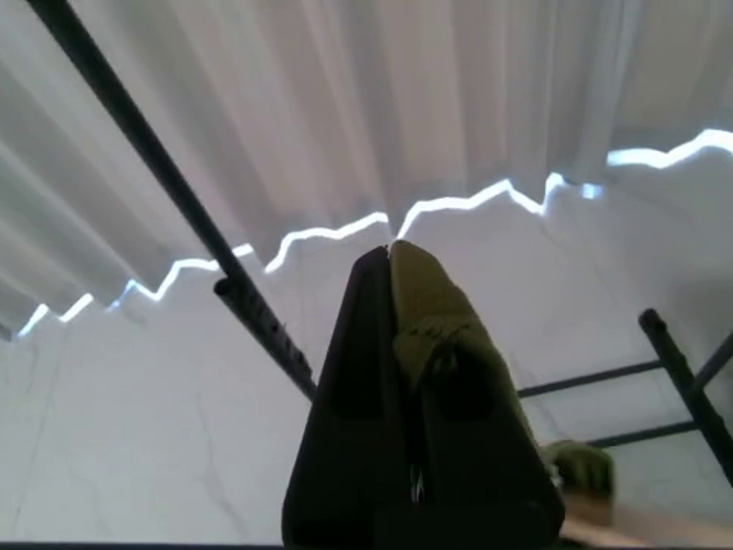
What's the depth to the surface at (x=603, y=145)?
Its depth is about 4.4 feet.
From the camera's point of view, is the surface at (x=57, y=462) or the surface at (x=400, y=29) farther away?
The more distant is the surface at (x=57, y=462).
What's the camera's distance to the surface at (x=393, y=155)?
The surface at (x=393, y=155) sits about 4.4 feet away.
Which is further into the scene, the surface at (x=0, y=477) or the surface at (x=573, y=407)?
The surface at (x=0, y=477) is the more distant one.
